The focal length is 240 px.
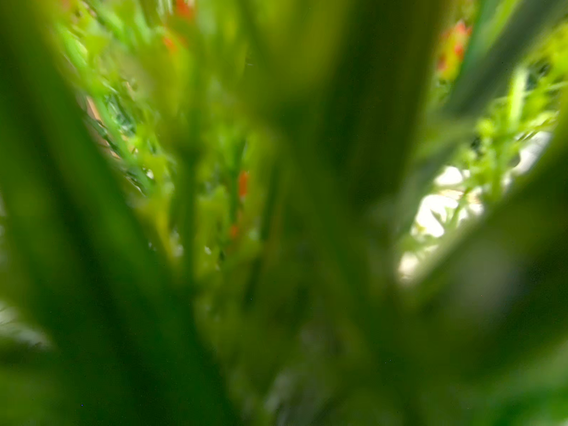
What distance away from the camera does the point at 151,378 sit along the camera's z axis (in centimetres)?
7.2

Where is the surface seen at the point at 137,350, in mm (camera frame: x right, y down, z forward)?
(-46, 40, 71)

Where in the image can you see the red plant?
(243, 185)

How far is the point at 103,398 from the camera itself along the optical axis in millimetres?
66

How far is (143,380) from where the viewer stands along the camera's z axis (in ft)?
0.23

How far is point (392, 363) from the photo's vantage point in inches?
3.24

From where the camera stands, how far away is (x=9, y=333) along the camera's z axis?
64 mm

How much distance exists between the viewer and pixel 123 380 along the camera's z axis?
7.2cm

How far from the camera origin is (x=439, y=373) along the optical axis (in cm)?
7.6

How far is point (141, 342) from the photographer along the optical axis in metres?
0.07
